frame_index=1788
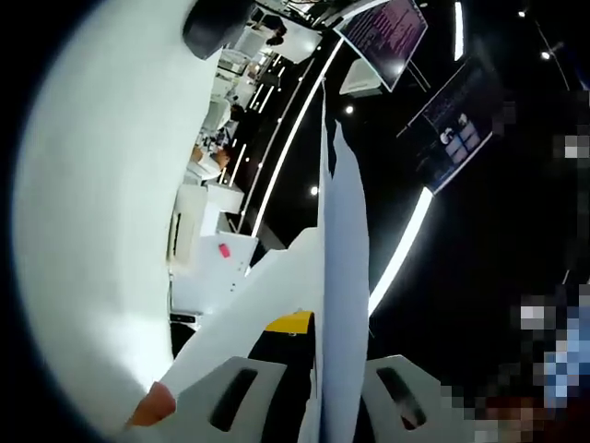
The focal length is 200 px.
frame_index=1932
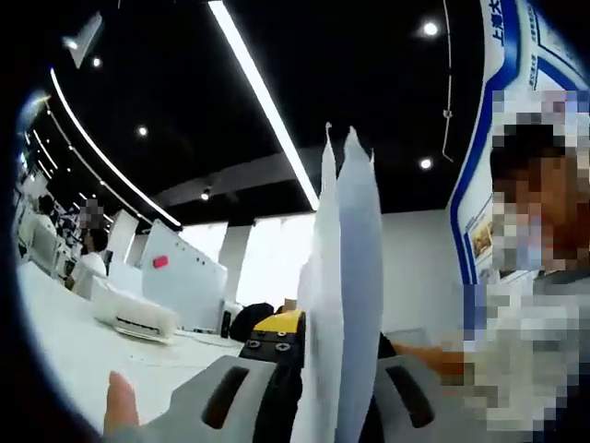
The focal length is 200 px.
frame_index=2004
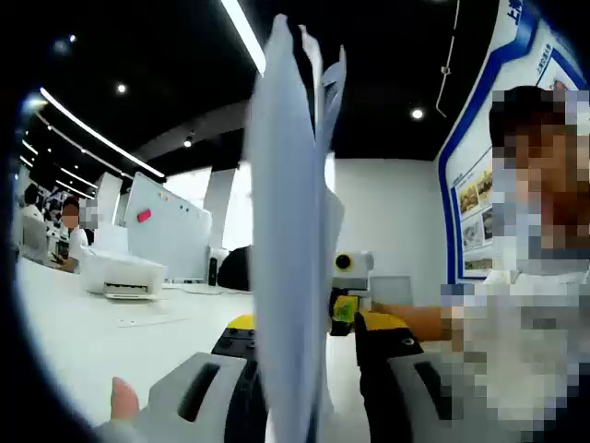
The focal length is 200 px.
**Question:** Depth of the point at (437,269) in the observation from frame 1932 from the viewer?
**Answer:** 229 centimetres.

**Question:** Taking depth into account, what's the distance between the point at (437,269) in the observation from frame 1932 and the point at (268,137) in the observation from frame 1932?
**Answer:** 288 centimetres.

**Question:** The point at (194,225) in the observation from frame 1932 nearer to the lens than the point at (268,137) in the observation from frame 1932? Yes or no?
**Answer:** No.

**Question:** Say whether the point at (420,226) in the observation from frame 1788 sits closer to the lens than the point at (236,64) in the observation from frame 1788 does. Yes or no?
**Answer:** Yes.

